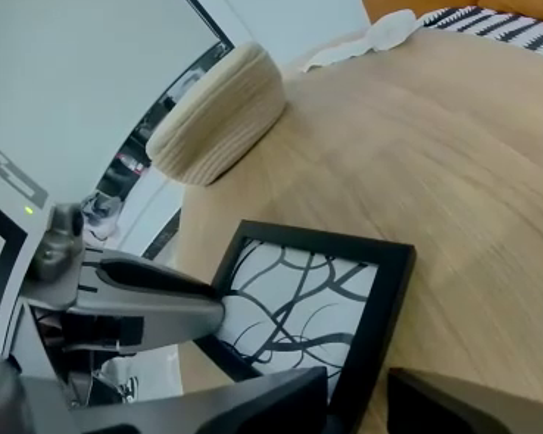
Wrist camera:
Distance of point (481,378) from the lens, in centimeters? 4.7 centimeters
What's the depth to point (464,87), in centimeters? 13.9 centimeters
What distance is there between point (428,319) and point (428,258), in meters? 0.034 meters
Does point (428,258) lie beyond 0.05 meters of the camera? Yes
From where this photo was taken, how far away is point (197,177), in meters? 0.333 meters
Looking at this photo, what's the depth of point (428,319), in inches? 3.1 inches
